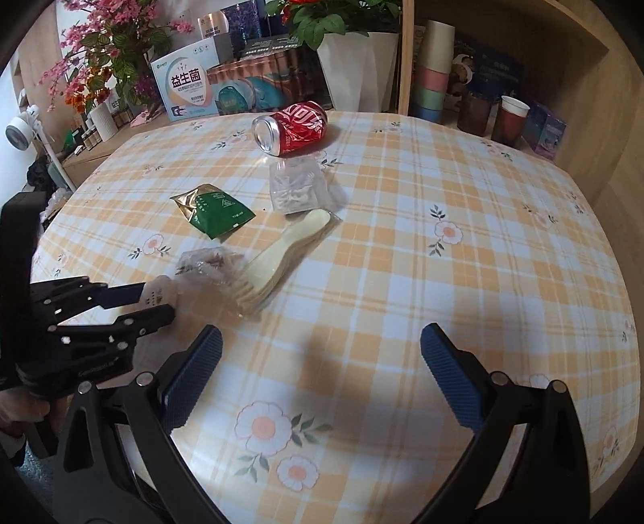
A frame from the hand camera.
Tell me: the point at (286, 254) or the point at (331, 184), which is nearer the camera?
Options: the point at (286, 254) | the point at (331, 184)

the point at (286, 254)

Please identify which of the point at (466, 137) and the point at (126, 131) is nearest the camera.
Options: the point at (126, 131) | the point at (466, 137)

the point at (466, 137)

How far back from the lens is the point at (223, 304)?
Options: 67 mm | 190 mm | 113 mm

190 mm

